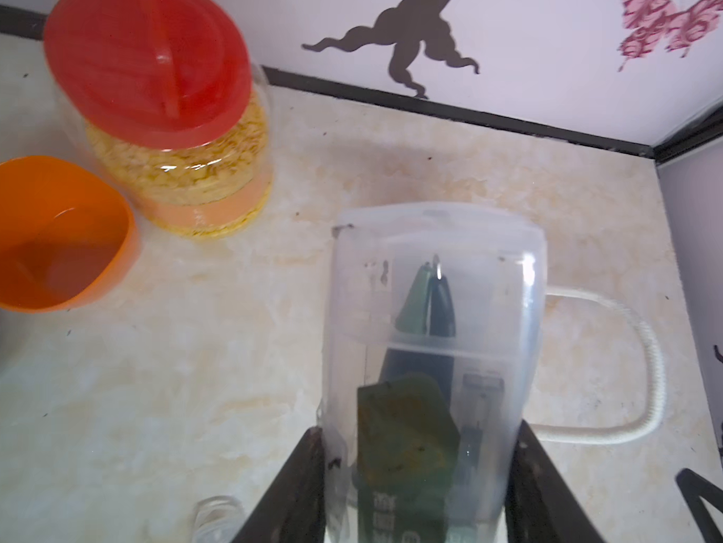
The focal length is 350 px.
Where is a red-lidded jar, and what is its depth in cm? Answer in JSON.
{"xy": [164, 89], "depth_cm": 19.5}
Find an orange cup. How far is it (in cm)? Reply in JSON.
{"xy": [34, 234], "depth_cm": 32.5}
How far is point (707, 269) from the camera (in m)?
0.70
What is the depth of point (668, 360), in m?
0.60
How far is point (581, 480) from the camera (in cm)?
49.3
